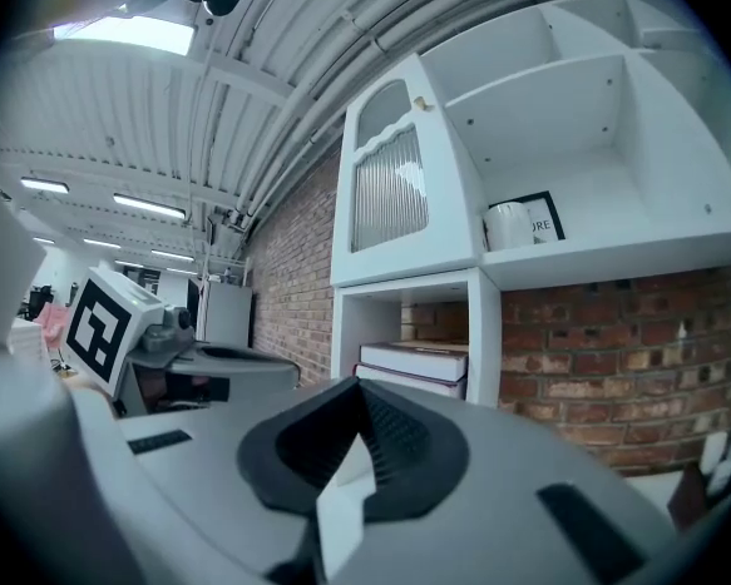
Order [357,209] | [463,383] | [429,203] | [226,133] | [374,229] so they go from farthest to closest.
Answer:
[226,133]
[357,209]
[374,229]
[429,203]
[463,383]

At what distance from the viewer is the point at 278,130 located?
1.055 meters

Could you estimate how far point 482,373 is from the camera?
200 mm

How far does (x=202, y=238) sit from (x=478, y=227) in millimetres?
4649

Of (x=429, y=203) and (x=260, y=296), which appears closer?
(x=429, y=203)

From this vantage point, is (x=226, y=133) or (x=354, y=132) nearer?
(x=354, y=132)

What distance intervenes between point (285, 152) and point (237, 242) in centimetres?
286.4

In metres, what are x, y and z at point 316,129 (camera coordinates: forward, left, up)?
(1.127, 0.363, 1.216)

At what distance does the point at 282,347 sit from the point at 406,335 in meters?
1.102

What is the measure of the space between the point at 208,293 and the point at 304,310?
1377mm

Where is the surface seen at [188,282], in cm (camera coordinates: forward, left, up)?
(265.7, 316.3, 16.9)

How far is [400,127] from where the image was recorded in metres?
0.309

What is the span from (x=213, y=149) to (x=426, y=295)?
2.625 metres

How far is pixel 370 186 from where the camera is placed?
0.366 m

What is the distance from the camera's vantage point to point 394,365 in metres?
0.252

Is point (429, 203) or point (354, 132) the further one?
point (354, 132)

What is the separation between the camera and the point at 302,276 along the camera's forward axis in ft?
4.033

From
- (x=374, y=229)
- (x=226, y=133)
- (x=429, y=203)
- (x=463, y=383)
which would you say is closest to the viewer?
(x=463, y=383)

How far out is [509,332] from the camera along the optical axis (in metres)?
0.402

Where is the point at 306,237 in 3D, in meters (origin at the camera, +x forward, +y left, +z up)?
(1.278, 0.417, 0.390)

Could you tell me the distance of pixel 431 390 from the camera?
0.682 feet

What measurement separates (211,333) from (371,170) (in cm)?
221.8

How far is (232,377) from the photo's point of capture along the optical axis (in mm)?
116
